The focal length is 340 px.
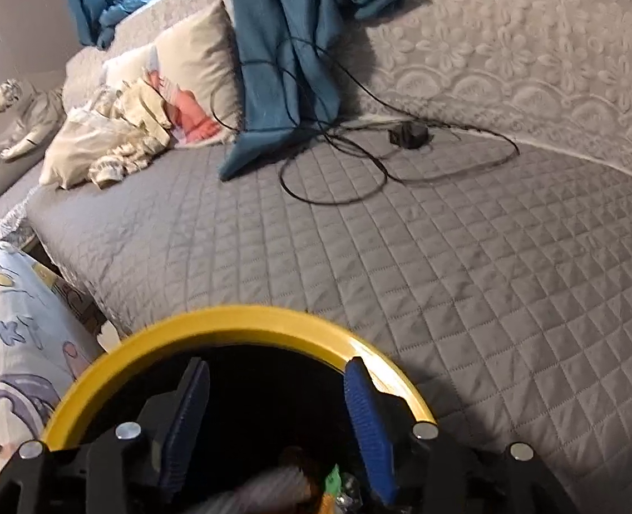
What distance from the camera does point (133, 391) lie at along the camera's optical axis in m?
0.225

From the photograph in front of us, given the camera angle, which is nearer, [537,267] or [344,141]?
[537,267]

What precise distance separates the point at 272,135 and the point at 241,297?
1.260 feet

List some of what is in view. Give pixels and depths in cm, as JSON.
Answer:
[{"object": "dark bin", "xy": [145, 350], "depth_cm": 23.2}]

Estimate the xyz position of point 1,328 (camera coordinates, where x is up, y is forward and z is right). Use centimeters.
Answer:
(-8.6, 29.2, -39.8)

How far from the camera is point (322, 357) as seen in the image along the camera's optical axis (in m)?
0.226

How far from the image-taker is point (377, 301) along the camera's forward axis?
0.351m

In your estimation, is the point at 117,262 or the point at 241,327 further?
the point at 117,262

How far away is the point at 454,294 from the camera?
0.338 metres

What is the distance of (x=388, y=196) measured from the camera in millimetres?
490

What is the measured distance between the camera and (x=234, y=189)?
0.589m

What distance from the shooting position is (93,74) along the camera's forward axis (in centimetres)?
129.9

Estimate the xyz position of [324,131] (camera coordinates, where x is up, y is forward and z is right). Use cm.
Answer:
(26.7, 69.5, 2.3)

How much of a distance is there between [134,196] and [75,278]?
231mm

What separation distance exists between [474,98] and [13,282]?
89.0 cm

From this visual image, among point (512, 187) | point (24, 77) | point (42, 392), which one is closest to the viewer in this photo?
point (42, 392)

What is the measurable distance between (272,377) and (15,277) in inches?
19.84

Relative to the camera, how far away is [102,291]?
1.743 feet
